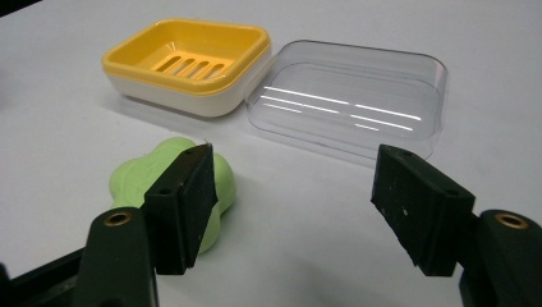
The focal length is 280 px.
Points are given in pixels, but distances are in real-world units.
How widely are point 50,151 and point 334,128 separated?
21.6 cm

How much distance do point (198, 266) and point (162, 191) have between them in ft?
0.273

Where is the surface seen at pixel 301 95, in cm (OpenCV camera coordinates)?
(2.5, -4.7, 22.4)

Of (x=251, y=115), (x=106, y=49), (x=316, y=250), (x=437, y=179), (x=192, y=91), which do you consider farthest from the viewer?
(x=106, y=49)

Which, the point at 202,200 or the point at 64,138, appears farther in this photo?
the point at 64,138

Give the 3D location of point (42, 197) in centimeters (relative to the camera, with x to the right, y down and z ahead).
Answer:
(-15.0, 2.9, 18.2)

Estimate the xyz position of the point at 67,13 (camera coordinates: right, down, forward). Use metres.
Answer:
(-0.322, -0.222, 0.437)

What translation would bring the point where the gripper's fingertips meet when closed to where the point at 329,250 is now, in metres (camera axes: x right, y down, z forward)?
(0.020, 0.042, 0.025)

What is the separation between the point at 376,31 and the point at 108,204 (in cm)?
28.4

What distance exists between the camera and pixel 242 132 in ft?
0.666

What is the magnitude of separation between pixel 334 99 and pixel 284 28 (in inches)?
5.56

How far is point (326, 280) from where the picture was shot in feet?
0.421

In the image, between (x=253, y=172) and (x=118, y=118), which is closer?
(x=253, y=172)

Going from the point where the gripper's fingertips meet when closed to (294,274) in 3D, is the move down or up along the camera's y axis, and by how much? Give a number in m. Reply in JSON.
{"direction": "down", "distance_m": 0.051}

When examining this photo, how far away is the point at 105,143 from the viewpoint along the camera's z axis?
0.212m

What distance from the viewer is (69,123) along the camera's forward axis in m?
0.236

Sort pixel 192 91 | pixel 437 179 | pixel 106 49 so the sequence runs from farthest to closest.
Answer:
pixel 106 49
pixel 192 91
pixel 437 179

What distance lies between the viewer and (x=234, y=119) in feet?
0.700

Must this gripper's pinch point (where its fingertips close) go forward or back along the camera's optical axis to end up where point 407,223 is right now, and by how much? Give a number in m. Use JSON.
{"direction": "back", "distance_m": 0.032}

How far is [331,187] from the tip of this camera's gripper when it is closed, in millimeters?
58

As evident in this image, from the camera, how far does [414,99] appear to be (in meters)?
0.205

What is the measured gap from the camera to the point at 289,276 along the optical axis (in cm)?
13.1

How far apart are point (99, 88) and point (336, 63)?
0.228 metres

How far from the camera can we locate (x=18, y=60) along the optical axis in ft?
1.102

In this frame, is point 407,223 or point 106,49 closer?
point 407,223

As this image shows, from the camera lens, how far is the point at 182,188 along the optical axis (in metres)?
0.072

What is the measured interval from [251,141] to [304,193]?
0.057 m
